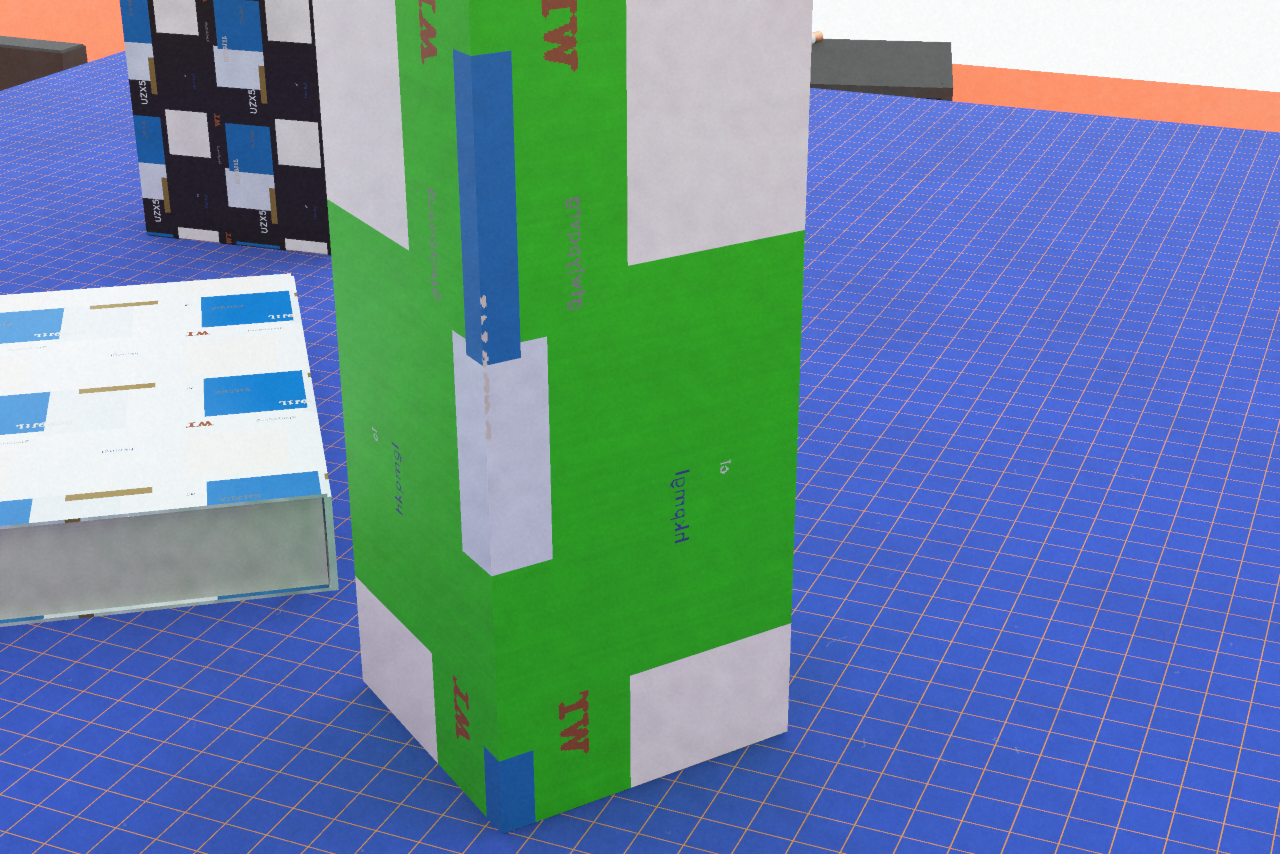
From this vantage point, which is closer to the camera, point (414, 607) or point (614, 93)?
point (614, 93)

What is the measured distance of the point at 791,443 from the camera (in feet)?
1.329

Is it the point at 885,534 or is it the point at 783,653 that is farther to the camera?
the point at 885,534

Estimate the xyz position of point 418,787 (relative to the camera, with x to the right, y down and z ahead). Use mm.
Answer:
(-50, 82, 417)

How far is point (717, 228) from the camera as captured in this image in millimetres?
374

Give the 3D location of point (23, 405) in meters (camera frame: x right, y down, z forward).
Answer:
(-0.182, -0.006, 0.544)

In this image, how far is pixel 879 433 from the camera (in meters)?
0.595

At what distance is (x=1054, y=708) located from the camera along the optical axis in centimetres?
44.7

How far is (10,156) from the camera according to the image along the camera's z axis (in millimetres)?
899

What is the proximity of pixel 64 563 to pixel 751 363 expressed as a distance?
0.203 metres

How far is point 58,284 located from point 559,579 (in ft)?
1.361

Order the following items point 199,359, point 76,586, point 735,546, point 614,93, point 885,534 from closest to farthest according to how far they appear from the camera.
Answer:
point 614,93
point 735,546
point 76,586
point 885,534
point 199,359

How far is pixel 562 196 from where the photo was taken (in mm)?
352

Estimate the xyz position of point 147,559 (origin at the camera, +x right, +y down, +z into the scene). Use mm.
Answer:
(-130, 35, 487)

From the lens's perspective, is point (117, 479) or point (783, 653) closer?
point (783, 653)

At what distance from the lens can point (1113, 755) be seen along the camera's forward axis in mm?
428

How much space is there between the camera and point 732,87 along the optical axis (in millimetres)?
364

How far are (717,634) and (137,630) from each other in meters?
0.164

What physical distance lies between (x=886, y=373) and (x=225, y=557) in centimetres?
25.3

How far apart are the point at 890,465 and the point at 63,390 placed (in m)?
0.253

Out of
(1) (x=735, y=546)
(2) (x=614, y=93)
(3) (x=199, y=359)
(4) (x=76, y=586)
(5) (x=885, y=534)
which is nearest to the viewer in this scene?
(2) (x=614, y=93)

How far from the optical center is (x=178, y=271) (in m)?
0.743

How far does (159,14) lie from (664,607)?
44.3cm
